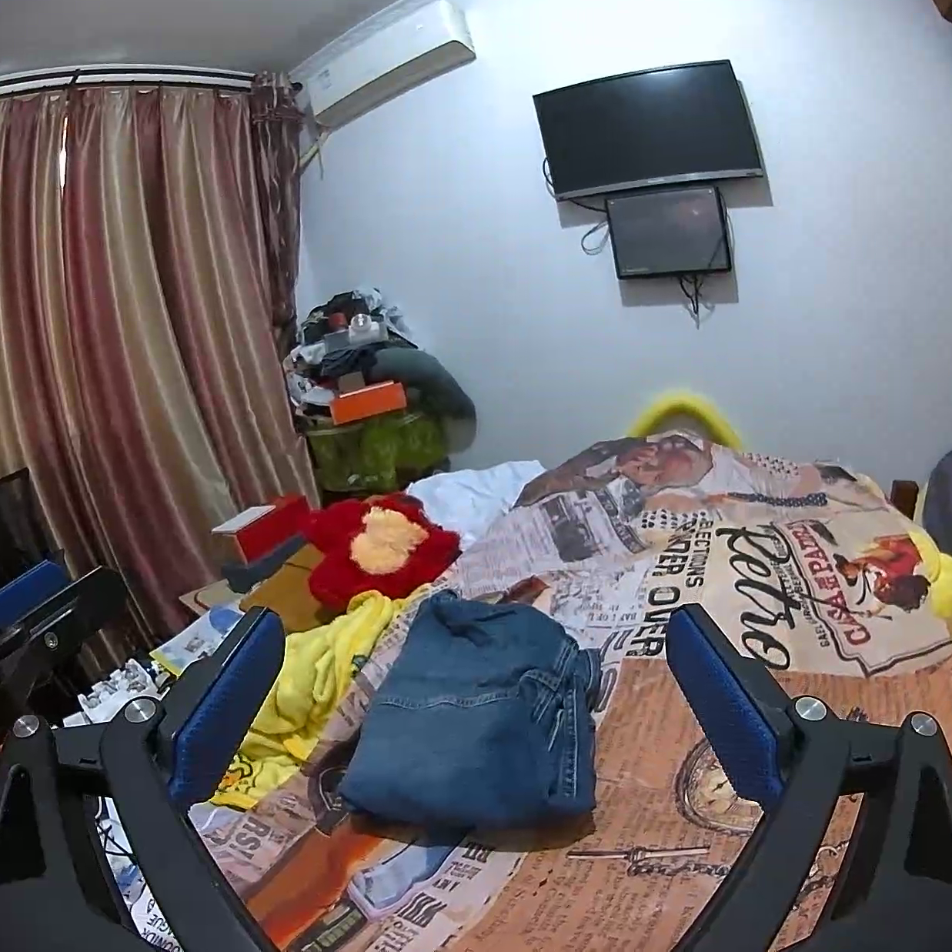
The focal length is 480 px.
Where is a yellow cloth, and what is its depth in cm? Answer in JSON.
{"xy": [322, 662], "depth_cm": 52.5}
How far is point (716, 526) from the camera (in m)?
0.641
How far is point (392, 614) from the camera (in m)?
0.663
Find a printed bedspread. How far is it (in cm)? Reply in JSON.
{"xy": [830, 589], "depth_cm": 46.2}
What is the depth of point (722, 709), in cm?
7.9
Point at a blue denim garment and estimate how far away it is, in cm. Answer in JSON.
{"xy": [476, 727], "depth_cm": 37.3}
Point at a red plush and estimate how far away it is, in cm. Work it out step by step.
Position in the image: (330, 529)
Edges: (321, 561), (448, 531)
Apparent size = sqrt((448 - 321)**2 + (561 - 531)**2) = 130 px
Physical size ~ 24.7 cm
Distance from the camera = focal length * physical size / apparent size = 480 * 24.7 / 130 = 91.2 cm
